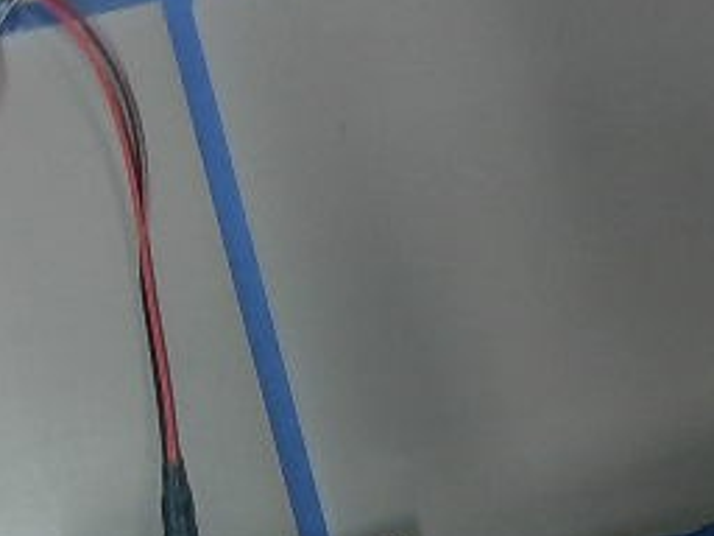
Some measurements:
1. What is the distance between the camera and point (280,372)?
17.8 inches
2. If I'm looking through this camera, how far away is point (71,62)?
18.2 inches
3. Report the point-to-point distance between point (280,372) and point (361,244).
2.1 inches
